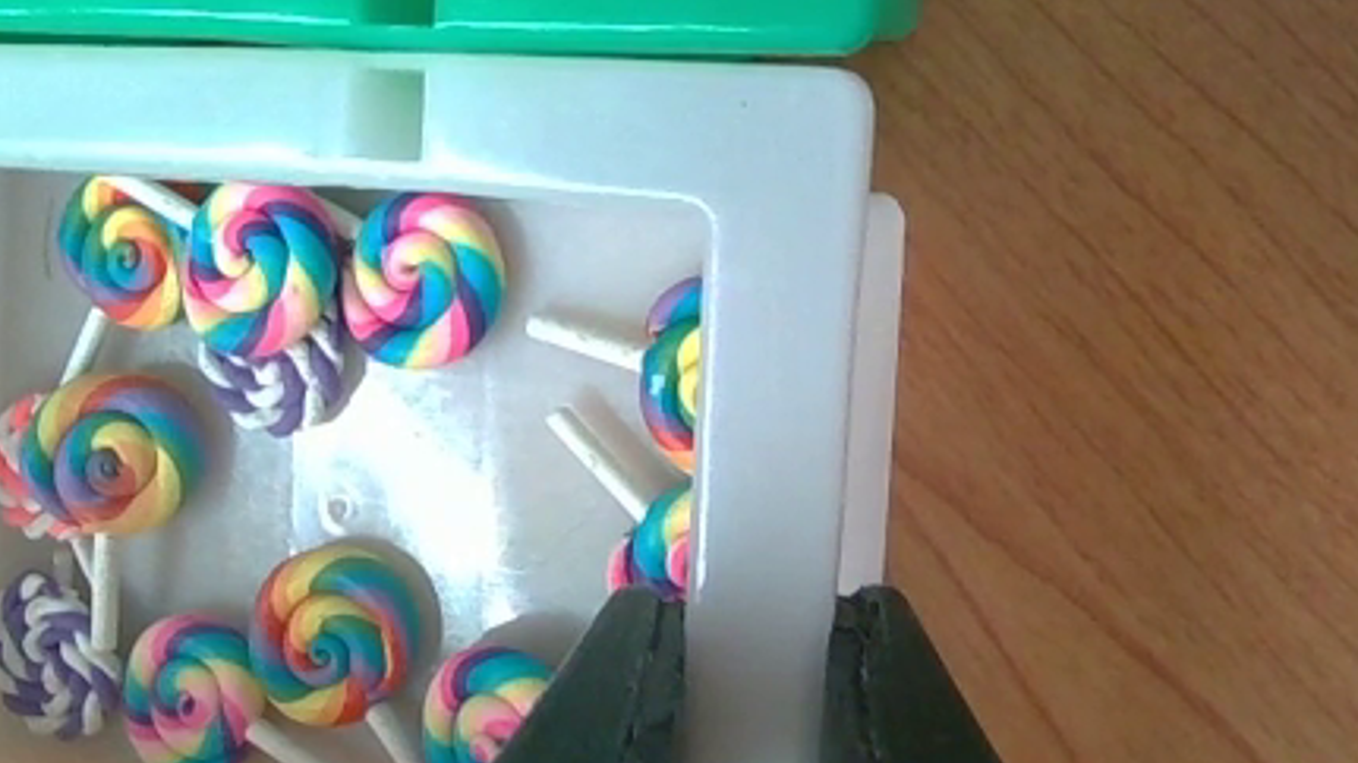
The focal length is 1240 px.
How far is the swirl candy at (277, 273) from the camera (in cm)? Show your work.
Actual span ≈ 2.1 cm
Endpoints: (188, 266), (335, 278)
Apparent span = √((335 - 188)² + (278 - 266)²) = 147 px
Depth = focal length · actual span / apparent span = 1240 · 2.1 / 147 = 17.7 cm
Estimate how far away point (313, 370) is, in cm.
17.5
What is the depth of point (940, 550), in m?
0.158
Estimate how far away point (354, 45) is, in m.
0.092
